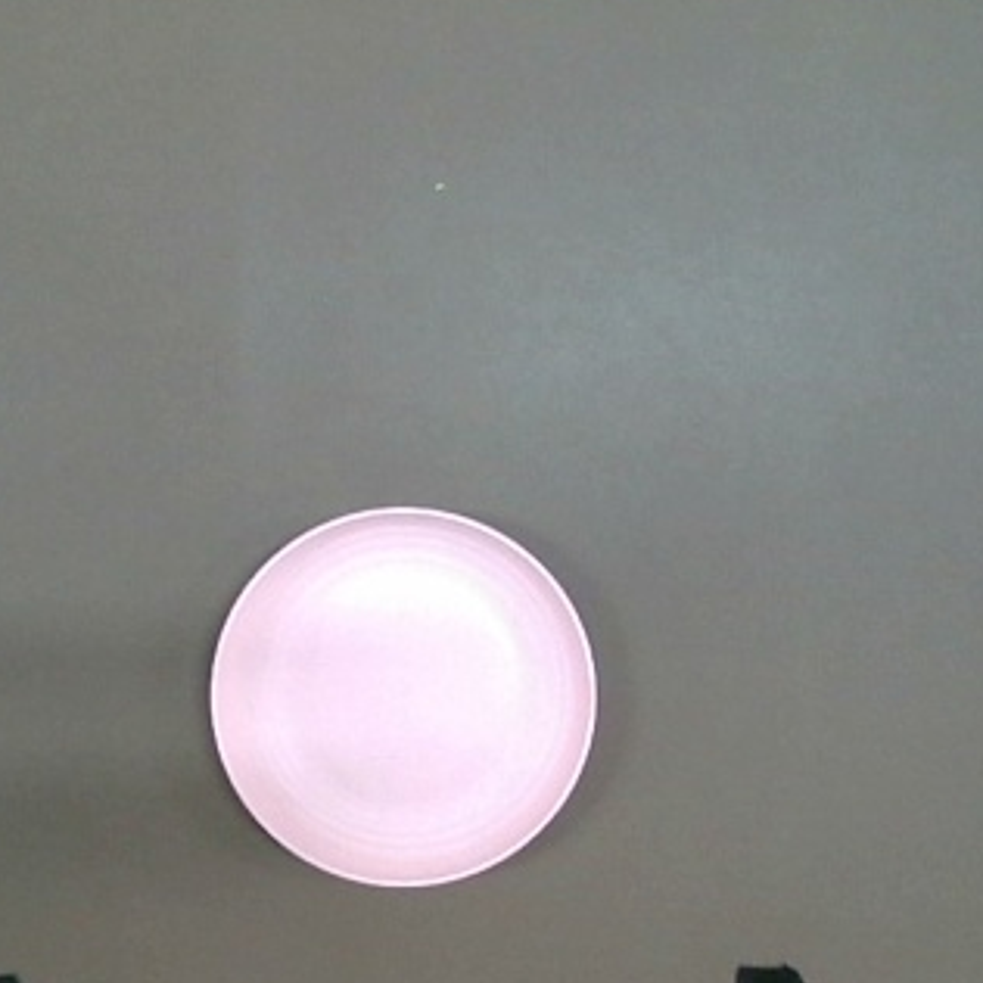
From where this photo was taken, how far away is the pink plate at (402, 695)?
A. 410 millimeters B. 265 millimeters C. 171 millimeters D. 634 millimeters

D. 634 millimeters

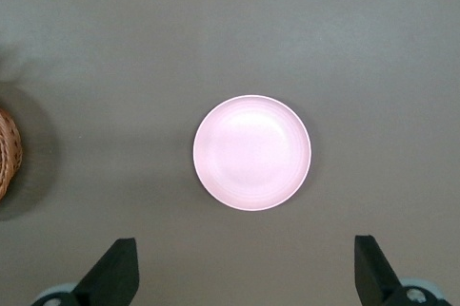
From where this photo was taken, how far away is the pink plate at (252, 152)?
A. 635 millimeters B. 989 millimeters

A. 635 millimeters

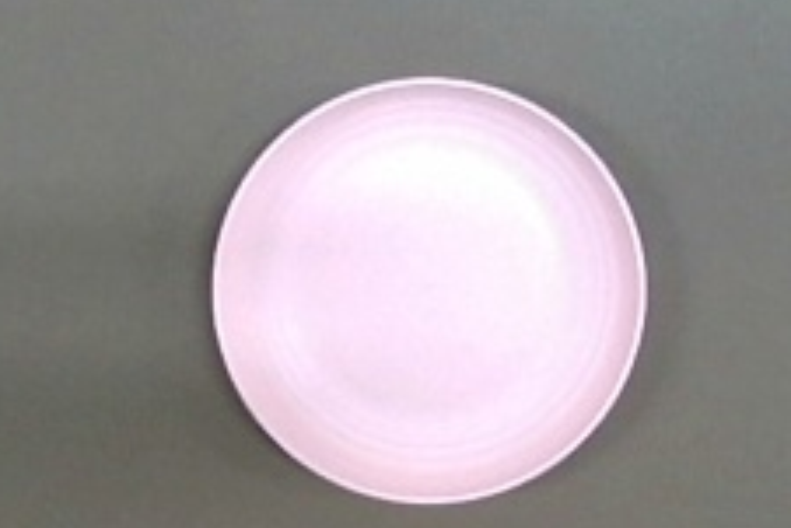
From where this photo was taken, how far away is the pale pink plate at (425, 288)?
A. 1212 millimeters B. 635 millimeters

B. 635 millimeters

